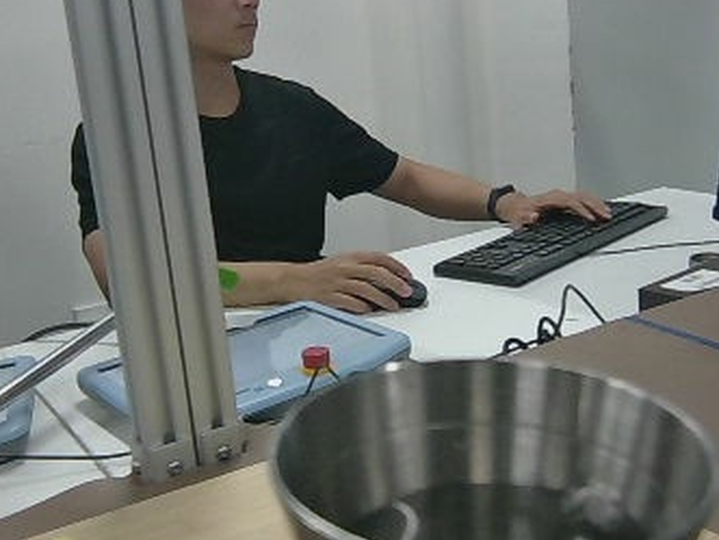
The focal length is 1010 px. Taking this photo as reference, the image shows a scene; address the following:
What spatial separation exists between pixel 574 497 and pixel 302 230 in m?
1.54

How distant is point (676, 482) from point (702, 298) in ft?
2.58

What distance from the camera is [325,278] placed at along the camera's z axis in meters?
1.29

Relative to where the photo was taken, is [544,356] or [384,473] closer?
[384,473]

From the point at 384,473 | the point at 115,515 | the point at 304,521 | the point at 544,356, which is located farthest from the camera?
the point at 544,356

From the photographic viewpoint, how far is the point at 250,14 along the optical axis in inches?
60.72

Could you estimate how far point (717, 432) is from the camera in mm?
632

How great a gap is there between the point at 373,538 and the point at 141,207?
45.0 cm

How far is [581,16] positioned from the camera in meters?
2.40

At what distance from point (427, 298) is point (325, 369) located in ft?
1.13

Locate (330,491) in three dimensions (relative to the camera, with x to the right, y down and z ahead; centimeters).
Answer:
(-0.5, 3.5, 16.1)

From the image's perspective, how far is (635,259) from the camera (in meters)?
1.40

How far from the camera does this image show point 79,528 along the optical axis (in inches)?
21.79

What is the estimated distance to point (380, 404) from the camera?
170 millimetres

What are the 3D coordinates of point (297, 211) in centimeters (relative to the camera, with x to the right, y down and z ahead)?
(-10.2, -9.8, 167.6)

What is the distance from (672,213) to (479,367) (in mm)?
1546

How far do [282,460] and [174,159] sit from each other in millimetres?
465

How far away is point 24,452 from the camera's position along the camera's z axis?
955 mm

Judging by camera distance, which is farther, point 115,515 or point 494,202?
point 494,202

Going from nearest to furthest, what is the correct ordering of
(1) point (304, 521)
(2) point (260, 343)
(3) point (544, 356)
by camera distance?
1. (1) point (304, 521)
2. (3) point (544, 356)
3. (2) point (260, 343)

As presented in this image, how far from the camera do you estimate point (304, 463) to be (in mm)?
156

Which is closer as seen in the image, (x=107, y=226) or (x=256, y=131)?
(x=107, y=226)

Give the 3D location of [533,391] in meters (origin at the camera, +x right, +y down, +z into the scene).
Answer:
(0.030, 0.021, 0.172)
